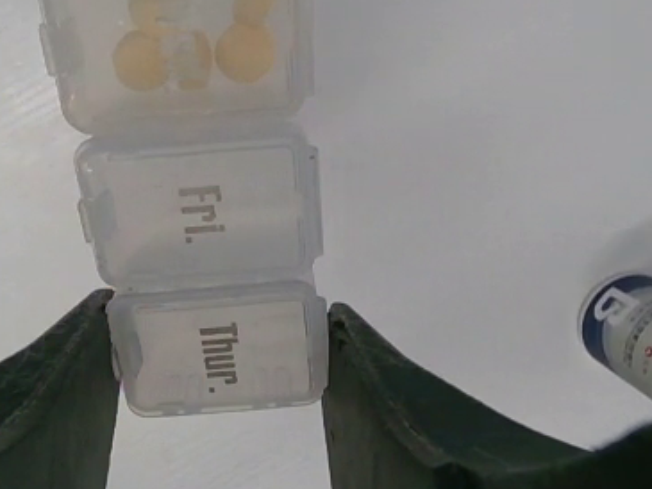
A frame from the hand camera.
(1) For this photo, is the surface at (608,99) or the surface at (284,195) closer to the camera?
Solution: The surface at (284,195)
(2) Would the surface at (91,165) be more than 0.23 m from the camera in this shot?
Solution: Nope
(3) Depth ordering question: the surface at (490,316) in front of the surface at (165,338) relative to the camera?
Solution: Nope
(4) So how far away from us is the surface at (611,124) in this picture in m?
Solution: 0.348 m
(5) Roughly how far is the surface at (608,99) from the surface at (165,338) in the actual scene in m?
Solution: 0.285 m
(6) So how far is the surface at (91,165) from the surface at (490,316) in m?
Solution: 0.284 m
